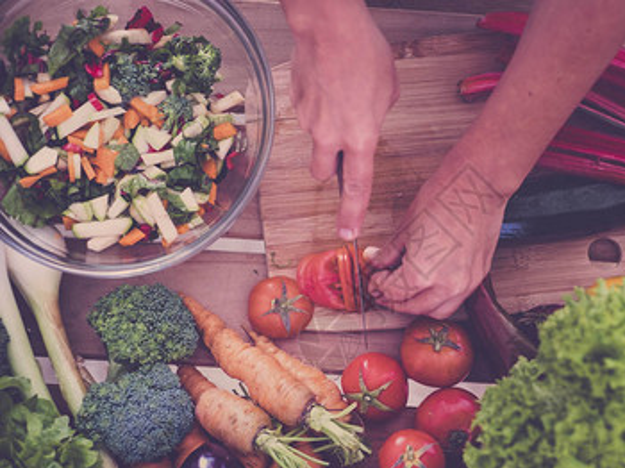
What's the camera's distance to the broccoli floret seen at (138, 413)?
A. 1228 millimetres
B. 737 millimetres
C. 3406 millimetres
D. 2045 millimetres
B
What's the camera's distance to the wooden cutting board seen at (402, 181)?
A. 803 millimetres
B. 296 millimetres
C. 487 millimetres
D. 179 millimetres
A
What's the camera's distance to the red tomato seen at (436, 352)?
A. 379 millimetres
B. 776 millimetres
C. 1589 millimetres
B
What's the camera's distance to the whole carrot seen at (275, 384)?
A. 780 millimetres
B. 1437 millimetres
A
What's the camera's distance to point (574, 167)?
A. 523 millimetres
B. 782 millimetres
B
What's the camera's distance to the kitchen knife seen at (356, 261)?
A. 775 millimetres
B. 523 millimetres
A
